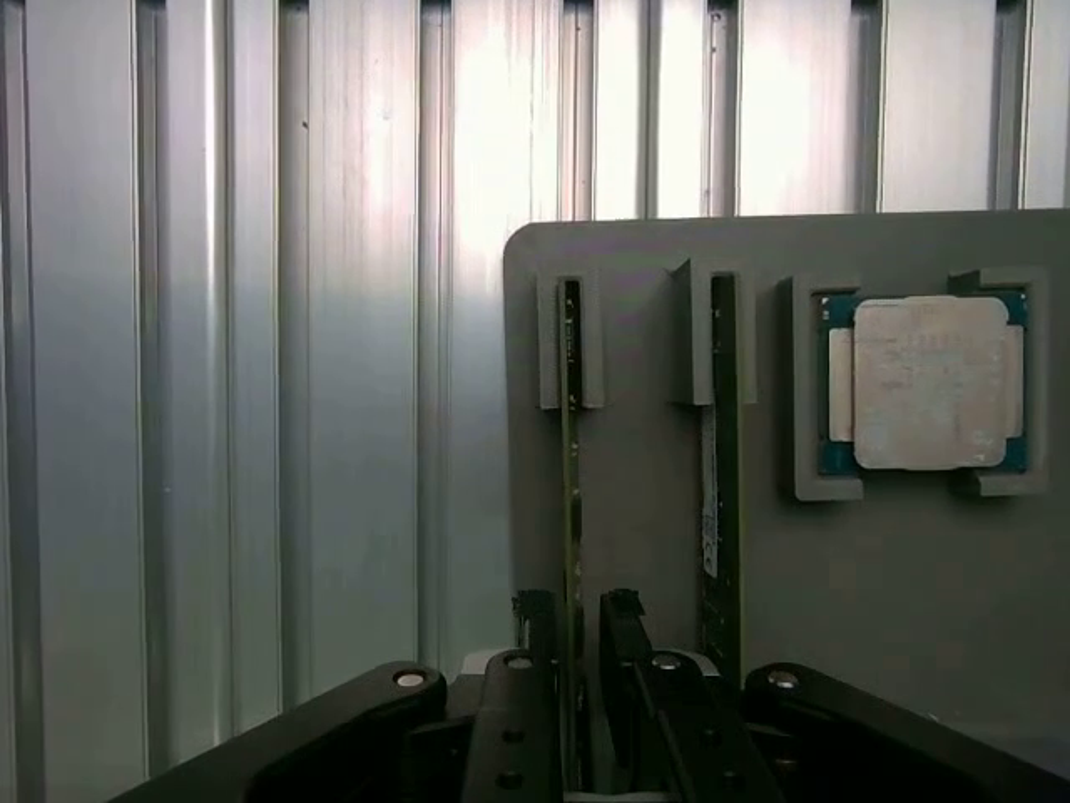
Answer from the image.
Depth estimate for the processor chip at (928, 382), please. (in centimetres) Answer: roughly 16.2 cm
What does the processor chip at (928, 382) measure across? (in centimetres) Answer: roughly 4.3 cm
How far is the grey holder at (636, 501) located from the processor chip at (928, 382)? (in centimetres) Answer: roughly 7.9 cm
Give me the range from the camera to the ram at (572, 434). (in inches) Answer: roughly 6.4 in
